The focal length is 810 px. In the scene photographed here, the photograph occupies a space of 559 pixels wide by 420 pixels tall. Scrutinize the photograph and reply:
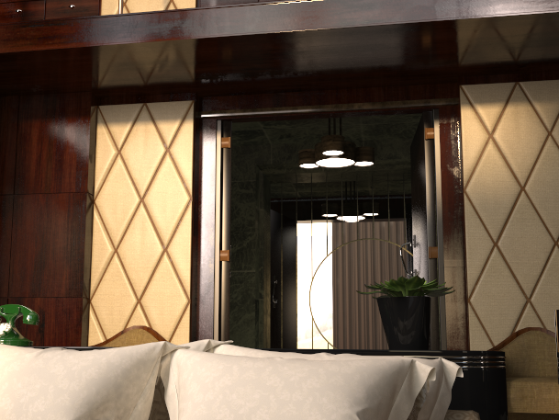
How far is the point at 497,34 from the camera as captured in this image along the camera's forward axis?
404cm

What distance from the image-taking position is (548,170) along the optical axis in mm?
4414

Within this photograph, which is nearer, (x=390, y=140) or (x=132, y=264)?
(x=132, y=264)

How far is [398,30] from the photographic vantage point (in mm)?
3971

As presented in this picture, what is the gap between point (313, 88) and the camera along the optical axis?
15.6 ft

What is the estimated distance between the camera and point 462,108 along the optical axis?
14.9 feet

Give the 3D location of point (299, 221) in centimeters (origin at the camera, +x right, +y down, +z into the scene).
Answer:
(16, 10, 650)

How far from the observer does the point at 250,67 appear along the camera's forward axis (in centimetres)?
442

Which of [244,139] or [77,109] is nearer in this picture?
[77,109]

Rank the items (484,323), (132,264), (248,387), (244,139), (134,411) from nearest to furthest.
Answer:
(248,387) < (134,411) < (484,323) < (132,264) < (244,139)

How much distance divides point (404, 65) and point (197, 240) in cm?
151

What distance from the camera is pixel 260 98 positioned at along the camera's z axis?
485 centimetres

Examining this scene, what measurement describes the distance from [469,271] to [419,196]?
0.72 m

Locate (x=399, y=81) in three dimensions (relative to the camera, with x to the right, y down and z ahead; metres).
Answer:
(0.67, -0.72, 4.67)

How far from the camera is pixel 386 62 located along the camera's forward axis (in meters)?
4.38

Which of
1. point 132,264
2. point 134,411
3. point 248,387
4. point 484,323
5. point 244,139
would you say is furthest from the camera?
point 244,139

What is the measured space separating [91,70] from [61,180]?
69 cm

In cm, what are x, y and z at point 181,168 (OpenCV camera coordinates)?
(-57, -24, 469)

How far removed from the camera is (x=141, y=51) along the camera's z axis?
4163 millimetres

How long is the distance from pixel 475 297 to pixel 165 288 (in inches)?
65.9

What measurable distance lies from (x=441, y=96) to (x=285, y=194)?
212 centimetres

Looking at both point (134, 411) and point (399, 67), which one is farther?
point (399, 67)

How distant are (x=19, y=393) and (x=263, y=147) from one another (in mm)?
4866
